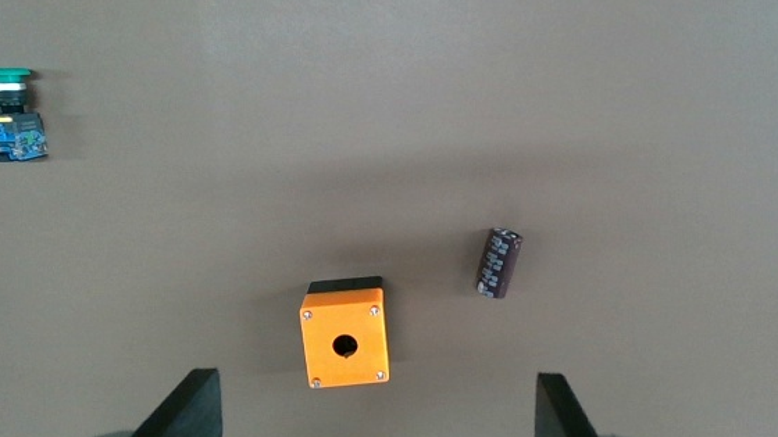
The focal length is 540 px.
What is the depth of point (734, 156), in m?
0.518
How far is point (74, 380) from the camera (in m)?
0.533
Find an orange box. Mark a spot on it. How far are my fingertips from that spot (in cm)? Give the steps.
Where the fingertips would meet: pixel (383, 386), depth ≈ 16.4 cm
Orange box: pixel (342, 310), depth ≈ 46.7 cm
Ahead = object depth − fingertip depth = 46.7 − 16.4 = 30.3 cm
Right of the fingertips ≈ -5.6 cm
Down from the fingertips ≈ 4.4 cm
Straight-line distance = √(ahead² + right² + down²) = √(30.3² + (-5.6)² + 4.4²) = 31.1 cm
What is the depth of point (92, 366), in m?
0.531
